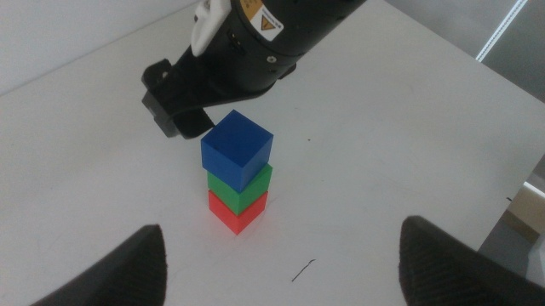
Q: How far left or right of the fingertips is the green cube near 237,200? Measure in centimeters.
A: Left 4.1 cm.
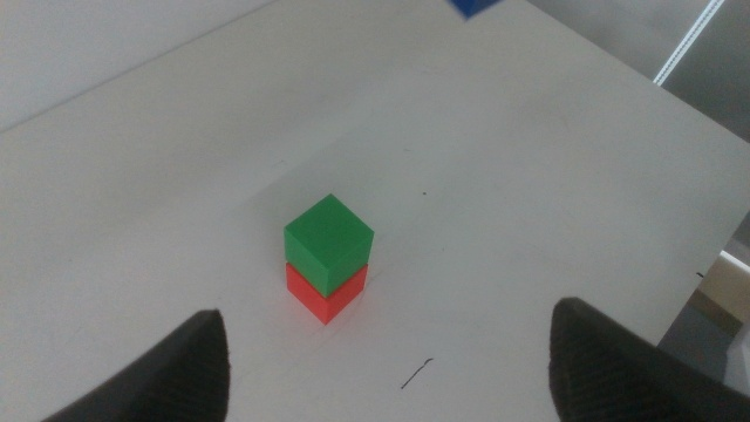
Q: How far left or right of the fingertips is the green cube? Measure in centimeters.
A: Left 4.0 cm.
